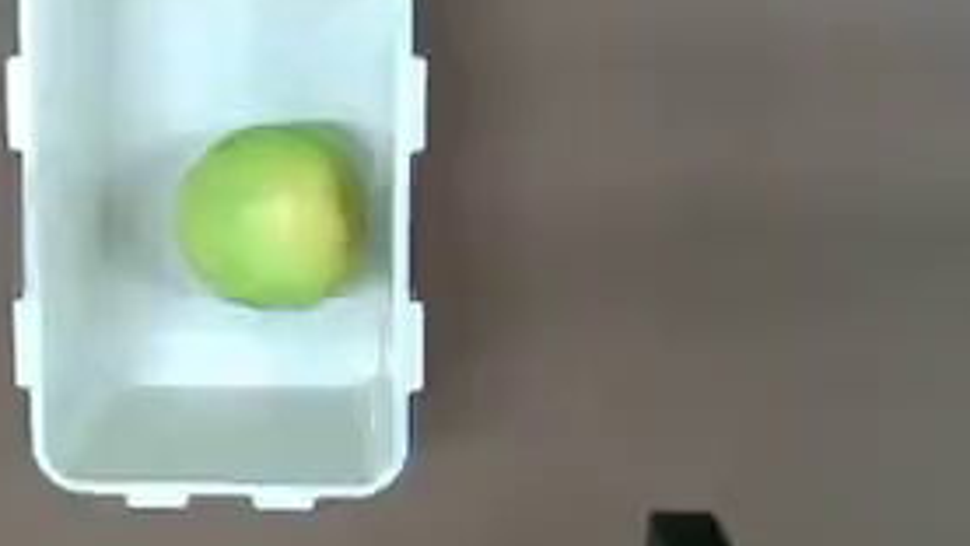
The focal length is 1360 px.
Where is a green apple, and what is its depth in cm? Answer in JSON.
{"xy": [271, 211], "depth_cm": 56.0}
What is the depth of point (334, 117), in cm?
62.4
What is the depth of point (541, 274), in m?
0.635
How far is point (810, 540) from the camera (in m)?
0.645
